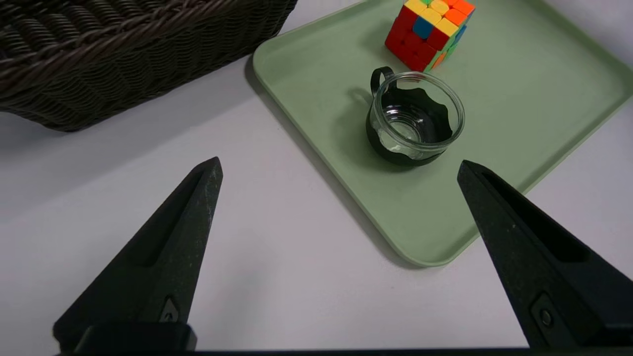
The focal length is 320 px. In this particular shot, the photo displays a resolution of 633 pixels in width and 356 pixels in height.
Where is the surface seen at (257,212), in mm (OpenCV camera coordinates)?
(-47, 27, 260)

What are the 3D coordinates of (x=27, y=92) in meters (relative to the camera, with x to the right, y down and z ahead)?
(-0.178, -0.054, 0.195)

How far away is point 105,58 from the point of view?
19.8cm

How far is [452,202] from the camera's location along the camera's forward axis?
28.3 centimetres

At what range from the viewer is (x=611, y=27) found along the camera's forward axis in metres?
0.42

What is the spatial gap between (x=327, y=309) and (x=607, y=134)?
355 millimetres

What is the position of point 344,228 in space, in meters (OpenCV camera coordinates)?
(0.023, 0.040, 0.263)

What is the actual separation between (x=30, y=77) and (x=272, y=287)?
7.76 inches

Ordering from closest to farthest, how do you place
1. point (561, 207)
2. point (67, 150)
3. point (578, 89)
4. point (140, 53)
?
1. point (140, 53)
2. point (67, 150)
3. point (561, 207)
4. point (578, 89)

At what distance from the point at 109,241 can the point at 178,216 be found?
19.1cm

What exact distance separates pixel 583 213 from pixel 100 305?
14.77 inches

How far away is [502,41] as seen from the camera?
38.1 centimetres

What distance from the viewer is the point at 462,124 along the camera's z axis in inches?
10.14

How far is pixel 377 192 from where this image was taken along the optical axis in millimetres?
278

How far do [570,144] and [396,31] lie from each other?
21.5cm

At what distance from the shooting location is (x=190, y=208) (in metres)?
0.09

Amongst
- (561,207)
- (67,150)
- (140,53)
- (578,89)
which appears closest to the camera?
(140,53)

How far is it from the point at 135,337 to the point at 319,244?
0.20m

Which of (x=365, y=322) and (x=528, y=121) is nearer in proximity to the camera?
(x=365, y=322)

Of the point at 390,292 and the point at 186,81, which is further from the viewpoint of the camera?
the point at 186,81

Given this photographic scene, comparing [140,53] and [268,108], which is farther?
[268,108]

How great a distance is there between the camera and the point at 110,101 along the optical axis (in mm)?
258

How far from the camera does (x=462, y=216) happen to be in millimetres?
278
